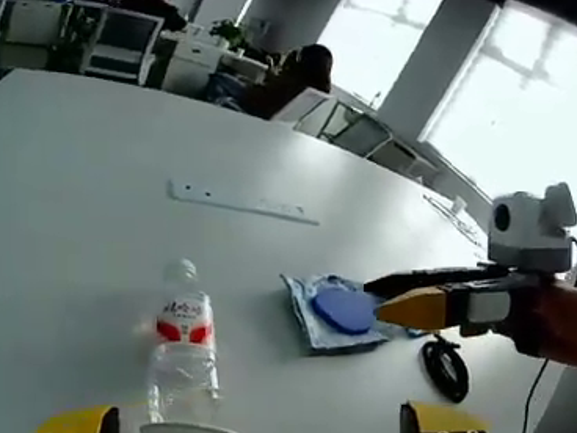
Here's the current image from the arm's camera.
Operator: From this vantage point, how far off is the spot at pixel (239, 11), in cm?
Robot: 494.6 cm.
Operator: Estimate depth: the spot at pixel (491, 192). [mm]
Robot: 2276 mm.
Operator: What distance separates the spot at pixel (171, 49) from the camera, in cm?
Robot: 266.6 cm.
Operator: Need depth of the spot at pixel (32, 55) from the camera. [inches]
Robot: 118.7 in.
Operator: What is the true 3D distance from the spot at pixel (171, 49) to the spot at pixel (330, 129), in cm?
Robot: 179.6 cm.
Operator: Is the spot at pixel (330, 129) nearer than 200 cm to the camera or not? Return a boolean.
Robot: False
